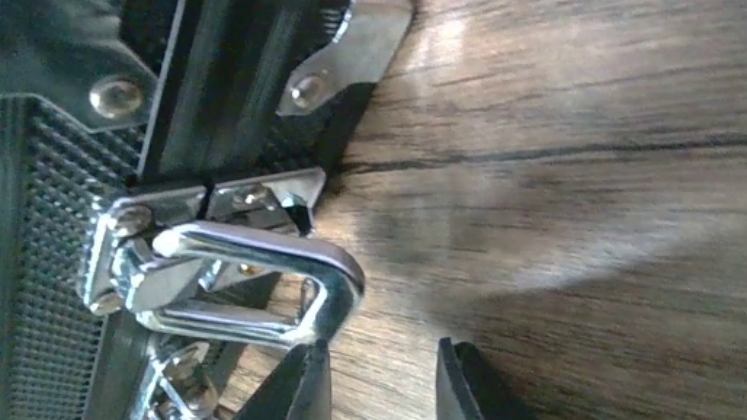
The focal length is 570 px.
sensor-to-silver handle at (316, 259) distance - 9 centimetres
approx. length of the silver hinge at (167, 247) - 4 centimetres
